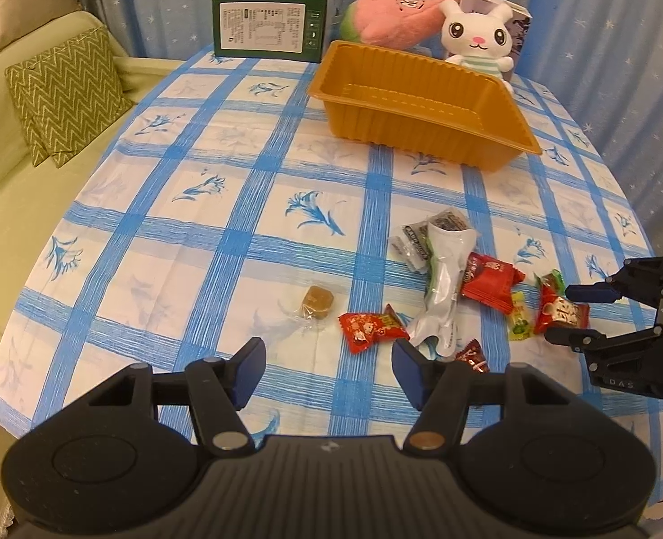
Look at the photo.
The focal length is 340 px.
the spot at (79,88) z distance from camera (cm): 73.3
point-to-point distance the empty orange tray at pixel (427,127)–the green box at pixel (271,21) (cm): 35.1
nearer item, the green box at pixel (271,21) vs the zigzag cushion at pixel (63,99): green box
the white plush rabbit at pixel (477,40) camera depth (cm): 40.9
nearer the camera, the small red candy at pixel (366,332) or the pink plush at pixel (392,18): small red candy
